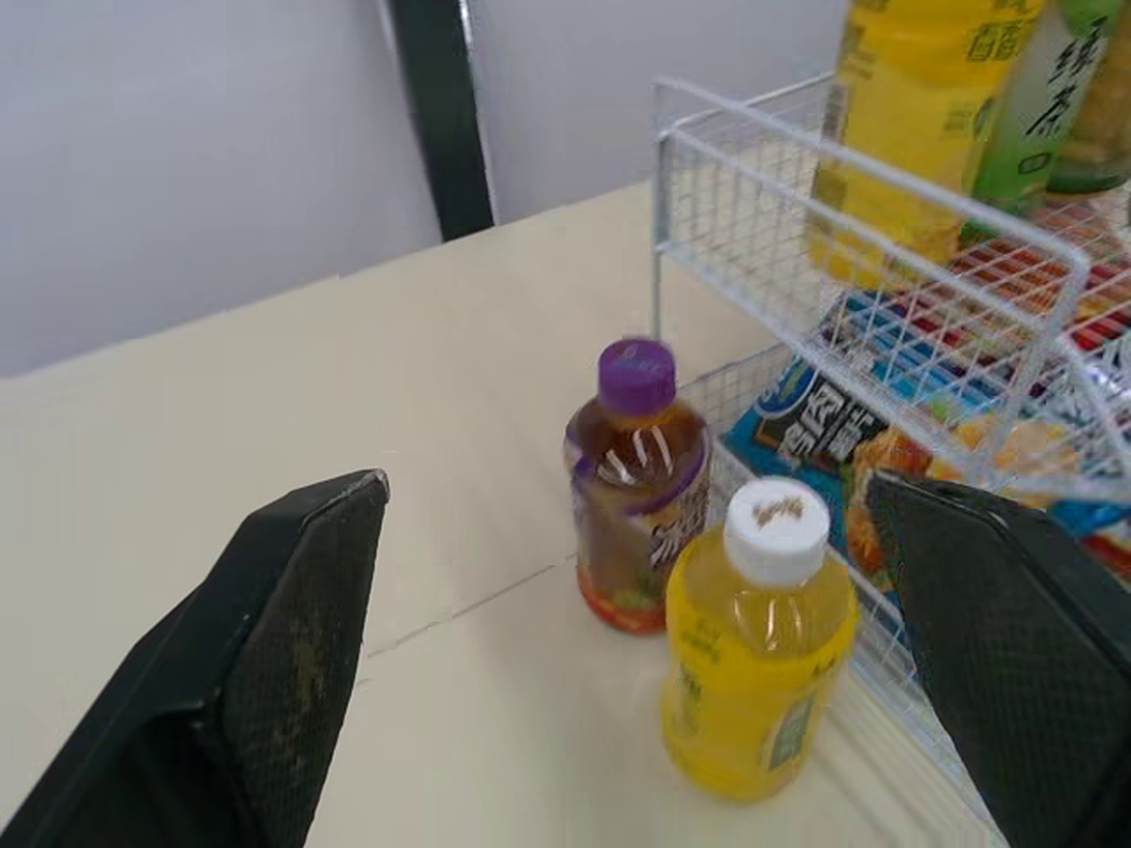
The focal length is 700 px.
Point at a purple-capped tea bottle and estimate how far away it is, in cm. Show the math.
Pixel: (637, 486)
Edges: (571, 485), (709, 485)
Size in pixels = 709 − 571 = 138 px
Physical size ≈ 5.8 cm
Depth = focal length × physical size / size in pixels = 700 × 5.8 / 138 = 29.4 cm
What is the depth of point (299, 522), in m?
0.08
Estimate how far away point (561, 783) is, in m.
0.30
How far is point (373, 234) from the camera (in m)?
0.79
